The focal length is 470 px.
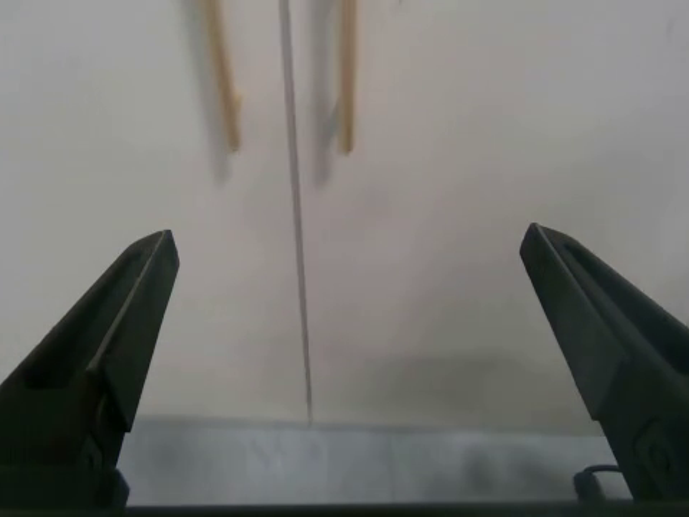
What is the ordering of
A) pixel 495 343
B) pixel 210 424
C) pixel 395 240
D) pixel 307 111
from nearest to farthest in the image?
pixel 307 111 < pixel 395 240 < pixel 495 343 < pixel 210 424

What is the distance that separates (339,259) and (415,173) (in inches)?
4.25

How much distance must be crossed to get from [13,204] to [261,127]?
0.726 ft

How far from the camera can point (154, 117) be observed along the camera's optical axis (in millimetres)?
314

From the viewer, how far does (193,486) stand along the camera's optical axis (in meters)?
0.725

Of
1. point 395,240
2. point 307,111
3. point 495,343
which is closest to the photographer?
point 307,111

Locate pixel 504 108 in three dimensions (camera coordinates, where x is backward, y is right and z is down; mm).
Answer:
(-321, 108, -102)

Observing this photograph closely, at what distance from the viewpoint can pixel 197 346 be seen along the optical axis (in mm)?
511

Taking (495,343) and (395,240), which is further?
(495,343)

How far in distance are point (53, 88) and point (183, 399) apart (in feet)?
1.397

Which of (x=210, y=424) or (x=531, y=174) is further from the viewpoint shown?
(x=210, y=424)

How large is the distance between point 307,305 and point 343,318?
0.042 m

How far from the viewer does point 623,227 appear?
0.401 m

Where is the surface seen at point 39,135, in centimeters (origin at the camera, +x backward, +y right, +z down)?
(-32.0, -21.9, -8.9)

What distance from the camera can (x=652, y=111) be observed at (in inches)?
12.88

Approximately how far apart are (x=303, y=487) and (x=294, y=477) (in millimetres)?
22

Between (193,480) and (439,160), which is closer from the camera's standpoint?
(439,160)

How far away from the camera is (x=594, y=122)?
0.331 metres

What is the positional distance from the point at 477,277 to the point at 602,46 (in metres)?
0.211

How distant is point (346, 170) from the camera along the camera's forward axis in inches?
13.83

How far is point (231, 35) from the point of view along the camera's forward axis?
11.06 inches

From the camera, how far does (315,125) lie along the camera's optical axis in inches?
12.73

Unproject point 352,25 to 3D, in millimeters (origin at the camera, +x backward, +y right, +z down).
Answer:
(-278, 5, -139)
